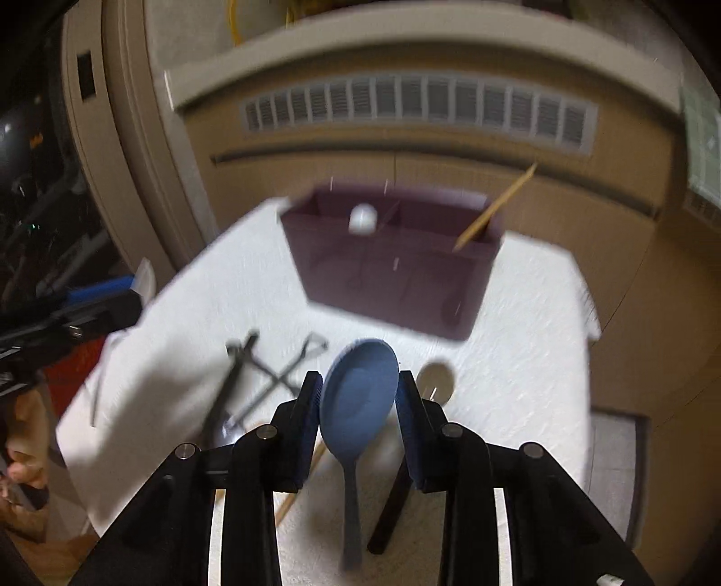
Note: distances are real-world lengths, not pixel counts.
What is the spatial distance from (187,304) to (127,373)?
129 mm

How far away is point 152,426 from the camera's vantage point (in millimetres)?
203

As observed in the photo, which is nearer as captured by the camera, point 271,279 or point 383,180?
point 271,279

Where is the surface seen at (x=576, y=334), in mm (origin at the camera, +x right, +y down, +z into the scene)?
(234, 31, 230)

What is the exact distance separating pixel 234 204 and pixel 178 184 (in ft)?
0.518

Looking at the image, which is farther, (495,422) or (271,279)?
(271,279)

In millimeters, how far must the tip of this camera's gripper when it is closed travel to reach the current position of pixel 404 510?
110

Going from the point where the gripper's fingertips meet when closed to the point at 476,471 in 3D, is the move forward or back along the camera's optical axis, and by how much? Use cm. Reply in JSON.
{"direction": "back", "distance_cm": 7.2}

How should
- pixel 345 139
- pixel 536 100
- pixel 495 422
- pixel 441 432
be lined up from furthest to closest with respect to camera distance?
pixel 345 139 → pixel 536 100 → pixel 495 422 → pixel 441 432

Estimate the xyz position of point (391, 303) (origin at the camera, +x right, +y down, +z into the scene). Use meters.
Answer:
(0.029, -0.002, 0.242)

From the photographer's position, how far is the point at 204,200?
608 millimetres

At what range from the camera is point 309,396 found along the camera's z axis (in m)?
0.097

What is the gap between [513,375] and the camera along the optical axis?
21.3 cm

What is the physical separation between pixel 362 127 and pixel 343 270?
0.270 m

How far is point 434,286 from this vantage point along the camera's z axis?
0.680 feet

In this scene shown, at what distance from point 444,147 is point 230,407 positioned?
412 mm

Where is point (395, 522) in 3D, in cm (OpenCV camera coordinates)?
(2.5, 14.6, 14.4)

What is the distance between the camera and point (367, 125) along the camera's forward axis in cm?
35.6

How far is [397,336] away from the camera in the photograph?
0.854 ft

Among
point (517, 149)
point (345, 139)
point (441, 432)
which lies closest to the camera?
point (441, 432)

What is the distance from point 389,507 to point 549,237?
409 millimetres

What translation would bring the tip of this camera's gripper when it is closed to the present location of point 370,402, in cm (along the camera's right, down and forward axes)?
(0.4, 0.4, -1.8)

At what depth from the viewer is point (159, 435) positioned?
197 mm

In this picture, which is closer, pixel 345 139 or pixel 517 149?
pixel 517 149

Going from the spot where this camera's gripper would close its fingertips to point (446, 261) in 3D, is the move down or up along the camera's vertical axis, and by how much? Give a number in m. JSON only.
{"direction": "up", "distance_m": 0.067}

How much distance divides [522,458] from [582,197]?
397mm

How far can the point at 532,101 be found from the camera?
226 mm
